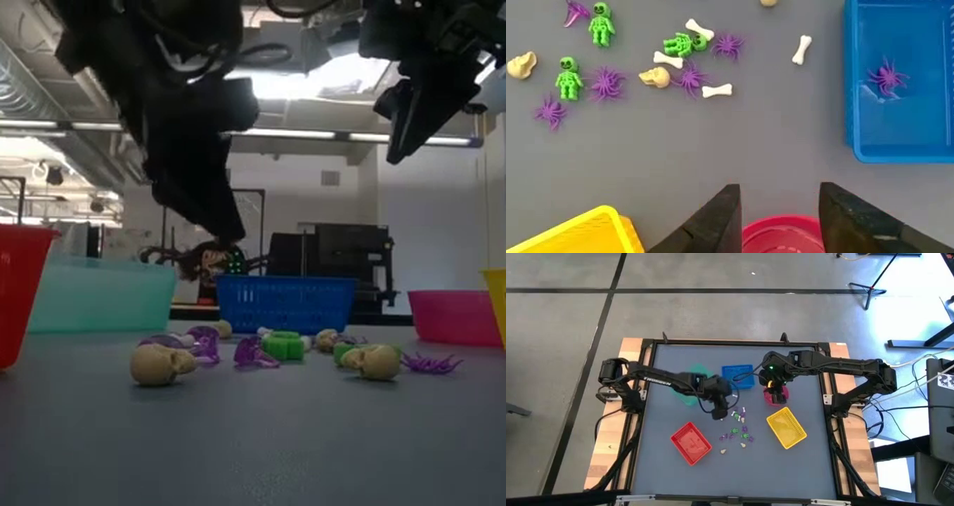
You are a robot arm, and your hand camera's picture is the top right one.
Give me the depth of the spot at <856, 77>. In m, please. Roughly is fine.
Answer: 0.22
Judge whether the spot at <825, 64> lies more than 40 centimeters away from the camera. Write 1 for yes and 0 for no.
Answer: 0
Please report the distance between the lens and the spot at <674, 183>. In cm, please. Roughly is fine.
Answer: 27
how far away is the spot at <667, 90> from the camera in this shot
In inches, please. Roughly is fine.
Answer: 11
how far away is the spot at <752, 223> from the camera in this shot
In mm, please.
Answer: 253
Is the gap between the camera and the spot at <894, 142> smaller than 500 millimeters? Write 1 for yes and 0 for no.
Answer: 1
